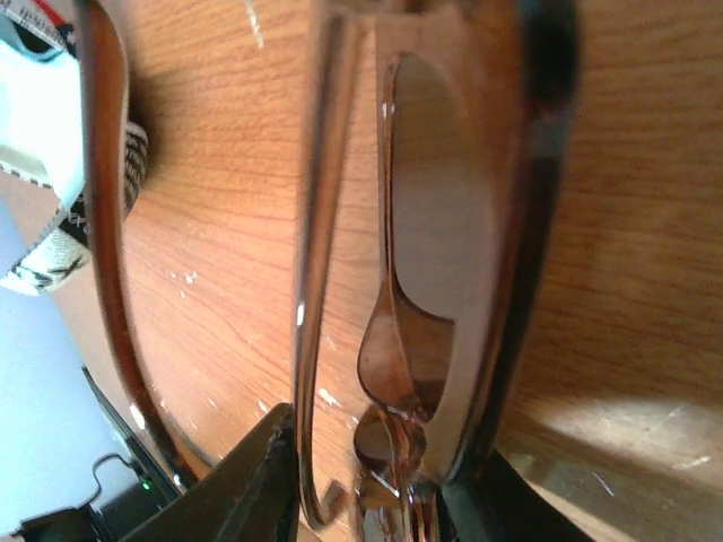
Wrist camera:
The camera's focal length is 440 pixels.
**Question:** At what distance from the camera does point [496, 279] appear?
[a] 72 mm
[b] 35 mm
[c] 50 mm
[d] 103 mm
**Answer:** a

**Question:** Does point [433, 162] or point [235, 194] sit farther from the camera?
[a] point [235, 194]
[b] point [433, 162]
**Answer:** a

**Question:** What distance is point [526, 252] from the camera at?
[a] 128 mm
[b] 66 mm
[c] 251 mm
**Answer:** b

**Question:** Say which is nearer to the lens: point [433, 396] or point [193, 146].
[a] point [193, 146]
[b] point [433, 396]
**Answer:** b

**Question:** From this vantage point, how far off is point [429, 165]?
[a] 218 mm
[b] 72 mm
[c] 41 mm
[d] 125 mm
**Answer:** b

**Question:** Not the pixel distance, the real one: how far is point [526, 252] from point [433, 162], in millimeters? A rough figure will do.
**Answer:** 20 mm

